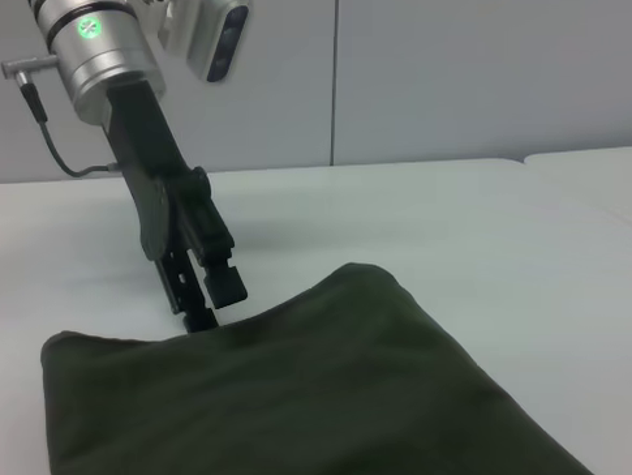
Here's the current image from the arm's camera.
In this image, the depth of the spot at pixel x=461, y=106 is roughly 34.1 in.
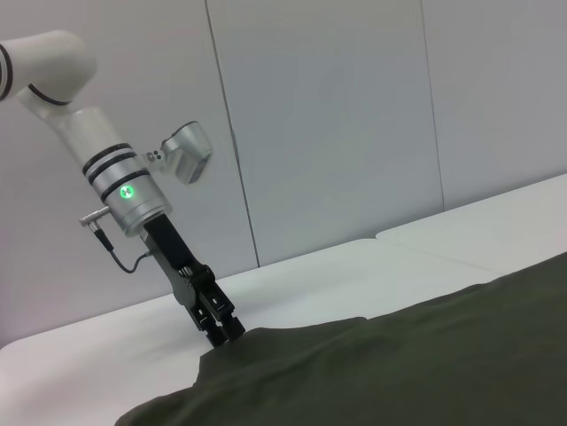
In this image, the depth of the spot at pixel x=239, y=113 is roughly 33.1 in.
